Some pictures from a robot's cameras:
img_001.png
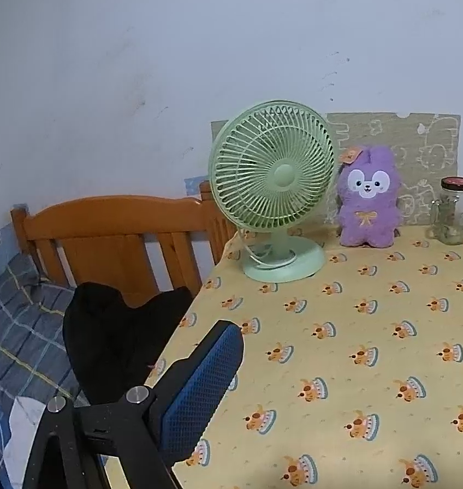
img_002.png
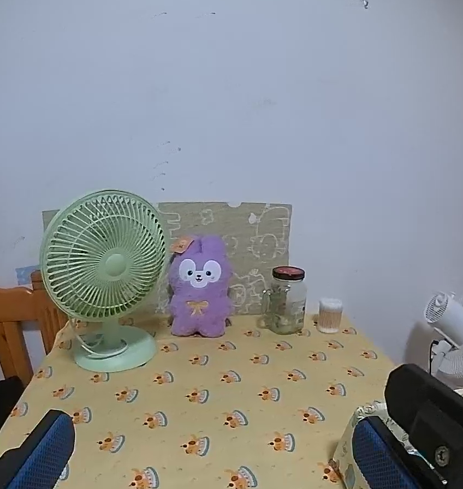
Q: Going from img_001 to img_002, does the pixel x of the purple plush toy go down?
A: yes
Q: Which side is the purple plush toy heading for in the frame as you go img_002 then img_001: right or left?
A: right
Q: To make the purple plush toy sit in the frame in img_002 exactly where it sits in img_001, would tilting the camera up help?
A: no
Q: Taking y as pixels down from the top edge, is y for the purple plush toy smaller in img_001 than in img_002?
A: yes
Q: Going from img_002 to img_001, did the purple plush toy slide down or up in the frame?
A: up
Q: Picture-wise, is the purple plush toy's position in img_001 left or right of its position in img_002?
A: right
